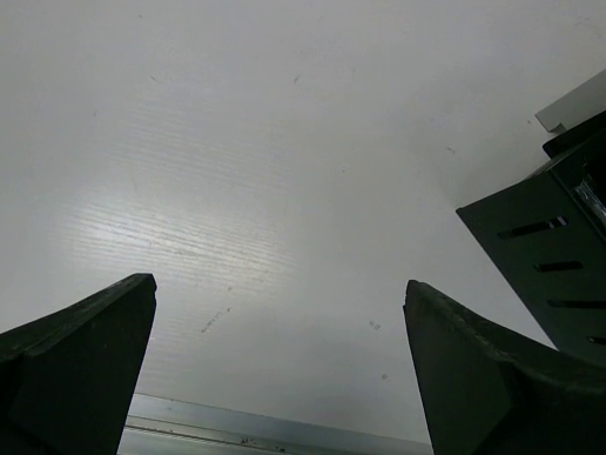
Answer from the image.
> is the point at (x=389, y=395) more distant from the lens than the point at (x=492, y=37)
no
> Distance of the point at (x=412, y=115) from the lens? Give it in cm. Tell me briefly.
About 39.5 cm from the camera.
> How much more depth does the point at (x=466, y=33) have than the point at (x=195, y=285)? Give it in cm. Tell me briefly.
5.4 cm more distance.
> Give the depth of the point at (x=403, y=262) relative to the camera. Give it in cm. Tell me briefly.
37.5 cm, roughly.
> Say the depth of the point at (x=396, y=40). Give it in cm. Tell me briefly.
Looks like 40.4 cm.
